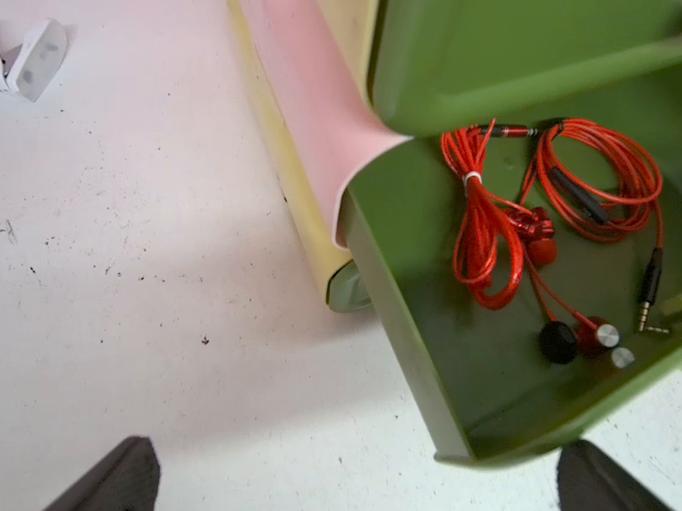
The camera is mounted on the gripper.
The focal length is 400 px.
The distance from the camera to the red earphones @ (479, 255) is 160 mm.
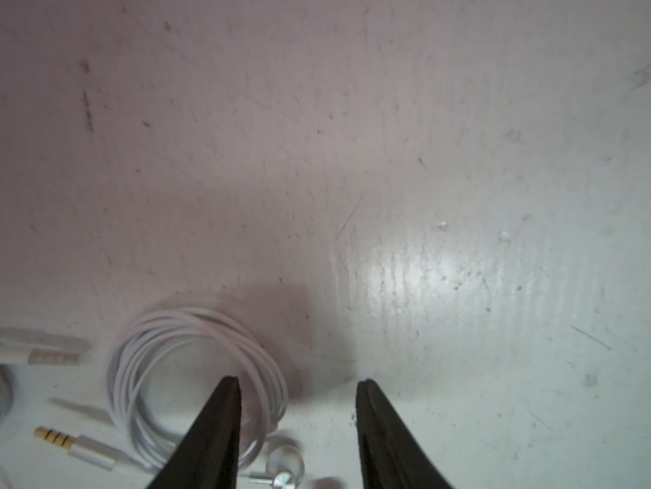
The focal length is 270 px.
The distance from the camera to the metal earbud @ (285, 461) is 114 mm.
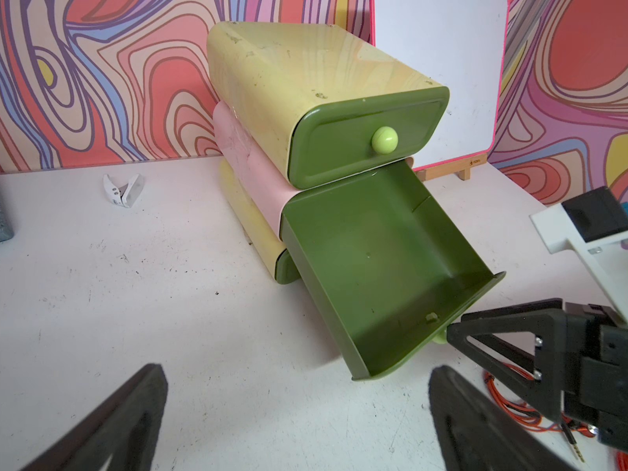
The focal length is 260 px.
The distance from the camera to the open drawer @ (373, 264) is 319 mm.
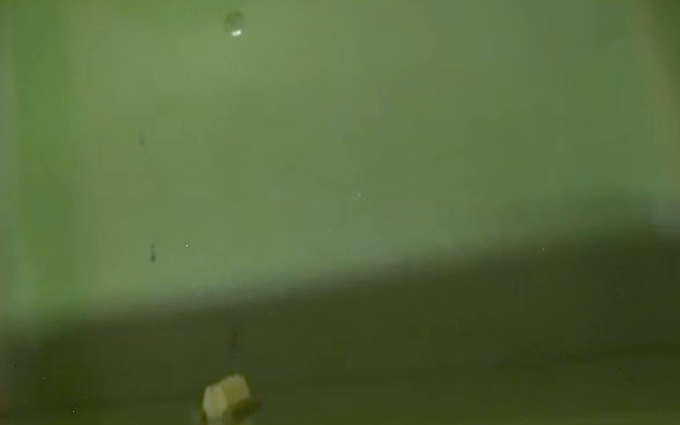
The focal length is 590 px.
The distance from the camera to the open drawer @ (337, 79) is 131 mm.
